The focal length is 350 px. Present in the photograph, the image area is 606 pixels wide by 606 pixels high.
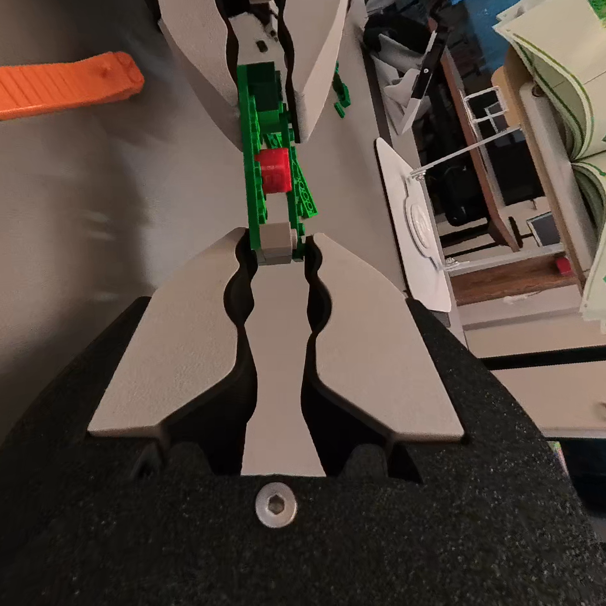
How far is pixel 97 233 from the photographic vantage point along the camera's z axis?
0.126 metres

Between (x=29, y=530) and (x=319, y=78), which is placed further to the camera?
(x=319, y=78)

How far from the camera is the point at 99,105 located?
13.5 centimetres

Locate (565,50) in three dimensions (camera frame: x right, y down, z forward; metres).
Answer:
(0.228, -0.222, 0.299)

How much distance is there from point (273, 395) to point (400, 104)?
0.564 metres

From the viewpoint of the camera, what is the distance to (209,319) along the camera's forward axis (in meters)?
0.085

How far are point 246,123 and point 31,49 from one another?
0.301ft

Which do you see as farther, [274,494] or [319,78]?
[319,78]

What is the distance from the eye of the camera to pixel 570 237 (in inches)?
15.07

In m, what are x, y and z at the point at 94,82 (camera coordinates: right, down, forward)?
(-0.085, -0.090, 0.128)

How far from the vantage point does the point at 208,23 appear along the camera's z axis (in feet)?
0.370

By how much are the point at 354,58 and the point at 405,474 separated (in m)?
0.536

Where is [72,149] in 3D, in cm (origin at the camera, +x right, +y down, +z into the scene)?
(-8.9, -5.9, 12.3)

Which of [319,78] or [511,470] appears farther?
[319,78]

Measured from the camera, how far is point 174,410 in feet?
0.219

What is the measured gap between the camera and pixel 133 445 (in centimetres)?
6.2

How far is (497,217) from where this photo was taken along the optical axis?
1.525 meters

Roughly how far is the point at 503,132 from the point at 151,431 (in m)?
0.477

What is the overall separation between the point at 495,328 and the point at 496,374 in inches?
16.85

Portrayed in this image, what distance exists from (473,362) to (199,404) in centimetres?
5.8

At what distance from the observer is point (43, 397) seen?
6.7 centimetres
